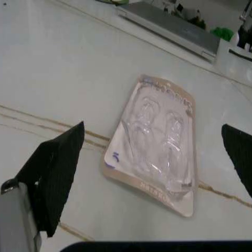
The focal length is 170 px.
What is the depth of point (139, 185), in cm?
17.7
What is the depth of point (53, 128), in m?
0.20
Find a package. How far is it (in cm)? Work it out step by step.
Pixel: (155, 139)
Edges: (118, 123), (196, 157)
Size in the image = √((196 − 118)² + (157 − 123)²) = 85 px
Real size ≈ 10.7 cm
Depth = focal length × real size / size in the image = 170 × 10.7 / 85 = 21.4 cm
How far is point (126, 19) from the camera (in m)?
0.51
